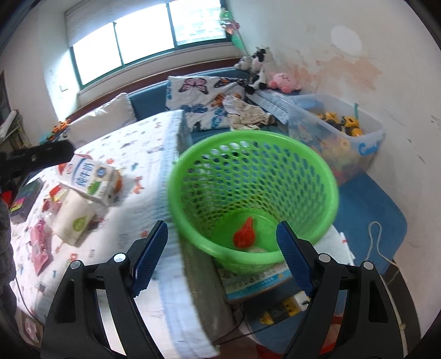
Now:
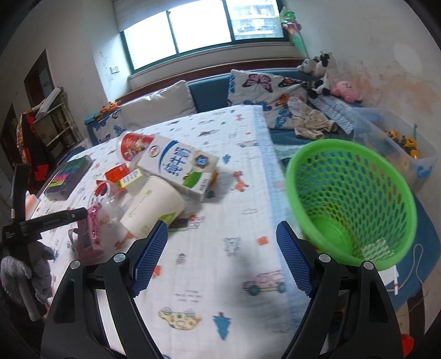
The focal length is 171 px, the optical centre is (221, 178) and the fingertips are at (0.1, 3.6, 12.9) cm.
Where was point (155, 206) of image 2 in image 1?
[69, 214]
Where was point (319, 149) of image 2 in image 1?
[216, 144]
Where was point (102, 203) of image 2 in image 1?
[44, 218]
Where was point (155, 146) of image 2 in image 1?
[70, 164]
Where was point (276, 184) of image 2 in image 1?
[165, 183]
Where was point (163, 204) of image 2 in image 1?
[75, 211]
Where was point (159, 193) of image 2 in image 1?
[71, 202]
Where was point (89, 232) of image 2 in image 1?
[37, 242]
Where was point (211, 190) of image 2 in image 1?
[116, 196]
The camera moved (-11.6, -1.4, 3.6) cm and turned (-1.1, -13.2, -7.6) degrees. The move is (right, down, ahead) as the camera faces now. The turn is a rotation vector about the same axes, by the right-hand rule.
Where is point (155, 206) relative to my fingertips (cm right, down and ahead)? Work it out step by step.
Match in image 1: (69, 214)
Lens distortion: too large to triangulate
Estimated depth ≈ 20.7 cm
Right of the camera ≈ -8.6 cm
Down from the camera ≈ 3.6 cm
Offset = (right, down, depth) - fingertips = (-8.6, 3.6, 20.7) - (0.1, 3.6, 12.9) = (-8.7, 0.0, 7.8) cm
Between the fingers? no
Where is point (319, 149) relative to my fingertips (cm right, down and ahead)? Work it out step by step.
Match in image 1: (216, 144)
Lens distortion: too large to triangulate
Estimated depth ≈ 29.5 cm
Right of the camera ≈ 19.2 cm
Down from the camera ≈ -5.6 cm
Offset = (right, down, depth) - fingertips = (19.2, -5.6, 29.5) - (0.1, 3.6, 12.9) = (19.1, -9.2, 16.6) cm
Between the fingers? no
